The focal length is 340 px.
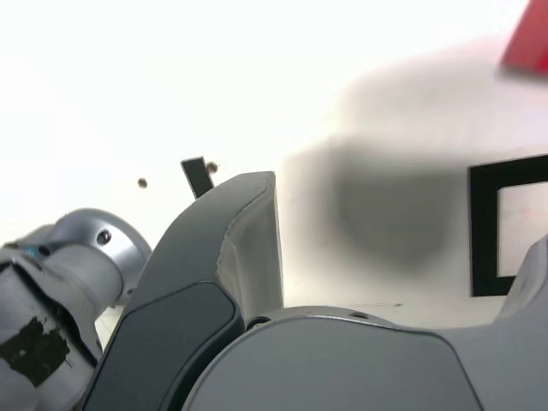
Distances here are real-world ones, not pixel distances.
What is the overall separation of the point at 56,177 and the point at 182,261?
0.27m

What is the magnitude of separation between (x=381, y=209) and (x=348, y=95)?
8.1cm

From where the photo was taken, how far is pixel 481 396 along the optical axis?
49 mm

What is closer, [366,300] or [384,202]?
[384,202]

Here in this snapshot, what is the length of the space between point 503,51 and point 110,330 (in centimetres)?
42.6

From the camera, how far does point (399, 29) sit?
7.09 inches

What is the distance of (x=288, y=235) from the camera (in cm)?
25.9

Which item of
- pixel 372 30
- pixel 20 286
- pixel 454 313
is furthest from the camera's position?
pixel 454 313

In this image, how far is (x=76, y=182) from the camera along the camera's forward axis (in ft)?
0.93

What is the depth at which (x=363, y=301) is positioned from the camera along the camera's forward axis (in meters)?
0.27

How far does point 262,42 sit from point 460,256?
196mm

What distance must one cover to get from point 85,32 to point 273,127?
14.1 centimetres

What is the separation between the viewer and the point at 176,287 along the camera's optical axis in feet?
0.25

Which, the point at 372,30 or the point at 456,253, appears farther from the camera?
the point at 456,253

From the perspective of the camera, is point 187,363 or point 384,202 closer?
point 187,363

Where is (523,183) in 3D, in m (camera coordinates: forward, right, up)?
(0.202, 0.154, 0.014)

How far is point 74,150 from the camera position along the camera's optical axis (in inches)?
10.56

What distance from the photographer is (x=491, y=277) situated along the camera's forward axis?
0.777ft

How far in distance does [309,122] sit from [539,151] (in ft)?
0.44

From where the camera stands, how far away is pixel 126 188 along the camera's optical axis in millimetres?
275

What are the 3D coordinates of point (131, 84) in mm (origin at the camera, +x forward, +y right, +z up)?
(231, -97, 84)

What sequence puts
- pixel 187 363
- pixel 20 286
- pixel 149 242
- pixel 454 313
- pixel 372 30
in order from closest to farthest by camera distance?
pixel 187 363 → pixel 372 30 → pixel 20 286 → pixel 454 313 → pixel 149 242

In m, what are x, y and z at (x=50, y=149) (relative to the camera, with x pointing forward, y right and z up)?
(0.273, -0.182, 0.047)
